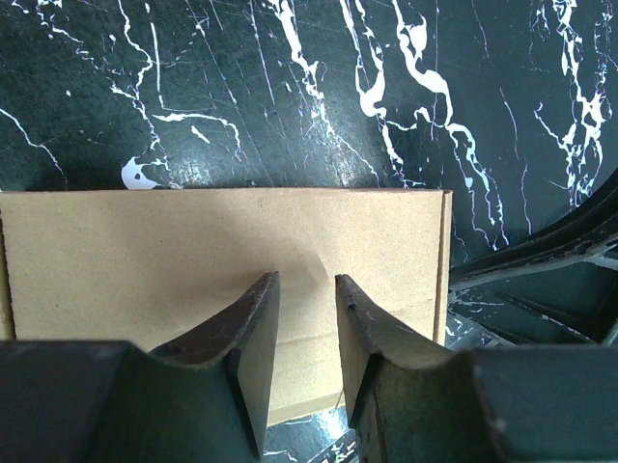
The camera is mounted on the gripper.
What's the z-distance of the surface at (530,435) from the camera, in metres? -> about 0.029 metres
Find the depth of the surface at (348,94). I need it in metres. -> about 0.207 metres
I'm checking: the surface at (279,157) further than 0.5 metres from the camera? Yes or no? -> no
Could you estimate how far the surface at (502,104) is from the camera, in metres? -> about 0.257 metres
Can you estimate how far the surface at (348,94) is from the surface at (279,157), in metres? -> about 0.054 metres
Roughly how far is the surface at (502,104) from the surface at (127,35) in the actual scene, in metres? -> about 0.232 metres
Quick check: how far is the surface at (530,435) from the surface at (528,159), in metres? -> about 0.294 metres
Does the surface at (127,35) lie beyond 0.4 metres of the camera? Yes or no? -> no
